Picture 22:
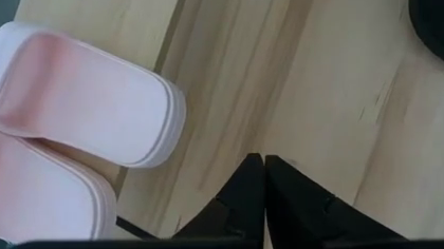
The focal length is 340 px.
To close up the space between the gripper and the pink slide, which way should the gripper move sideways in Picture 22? left
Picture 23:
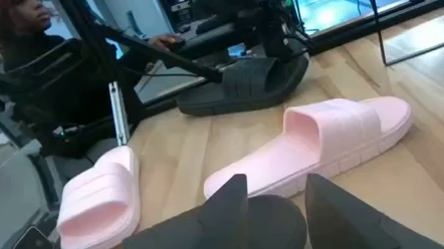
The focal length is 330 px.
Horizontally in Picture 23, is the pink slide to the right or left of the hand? left
